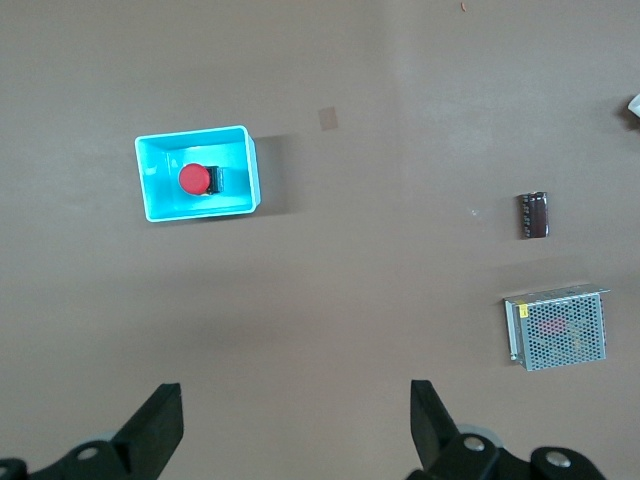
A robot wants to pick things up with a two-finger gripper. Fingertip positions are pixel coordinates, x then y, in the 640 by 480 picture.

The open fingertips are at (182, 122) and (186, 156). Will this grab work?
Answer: Yes

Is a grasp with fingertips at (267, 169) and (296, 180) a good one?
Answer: No

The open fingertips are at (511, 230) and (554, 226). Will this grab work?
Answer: Yes

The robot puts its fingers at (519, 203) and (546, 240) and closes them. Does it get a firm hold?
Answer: No

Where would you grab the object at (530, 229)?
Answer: [[515, 217], [550, 212]]

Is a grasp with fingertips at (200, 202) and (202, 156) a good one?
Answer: Yes

